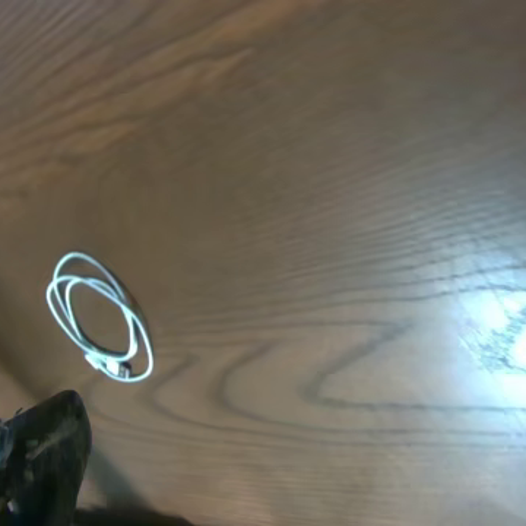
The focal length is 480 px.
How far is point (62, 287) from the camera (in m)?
0.448
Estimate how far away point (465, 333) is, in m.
0.272
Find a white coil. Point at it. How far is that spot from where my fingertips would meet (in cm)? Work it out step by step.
Where the fingertips would meet: pixel (311, 435), depth ≈ 9.5 cm
White coil: pixel (107, 360), depth ≈ 45.6 cm
Ahead = object depth − fingertip depth = 45.6 − 9.5 = 36.1 cm
Right of the fingertips ≈ -19.7 cm
Down from the fingertips ≈ 6.1 cm
Total distance = √(ahead² + right² + down²) = √(36.1² + (-19.7)² + 6.1²) = 41.6 cm
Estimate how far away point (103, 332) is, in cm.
44.6
